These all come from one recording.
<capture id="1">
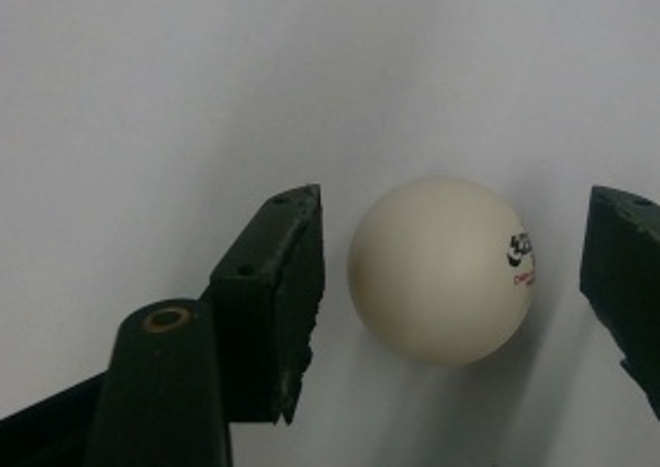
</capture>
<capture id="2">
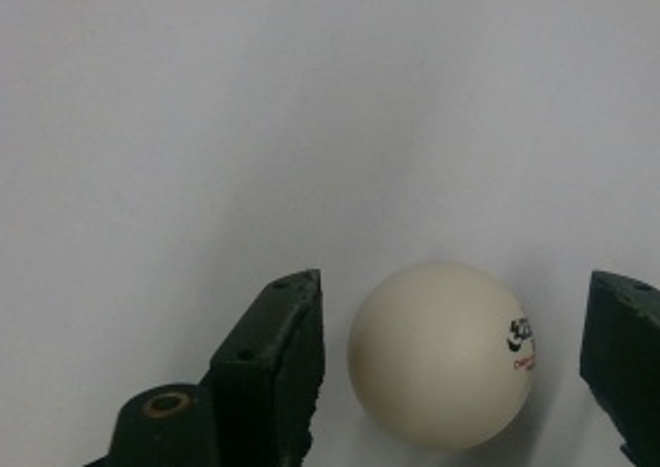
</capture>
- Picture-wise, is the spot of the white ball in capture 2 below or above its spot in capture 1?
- below
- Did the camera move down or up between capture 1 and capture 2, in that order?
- up
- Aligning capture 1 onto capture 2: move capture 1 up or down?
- down
